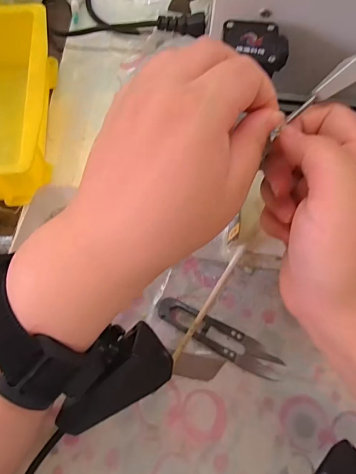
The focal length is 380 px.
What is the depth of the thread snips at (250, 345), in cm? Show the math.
Opposite edges: (158, 302), (273, 370)
Real size ≈ 10.5 cm
Size in pixels = √((273 - 158)² + (370 - 302)²) = 134 px
Distance = focal length × real size / size in pixels = 380 × 10.5 / 134 = 29.8 cm
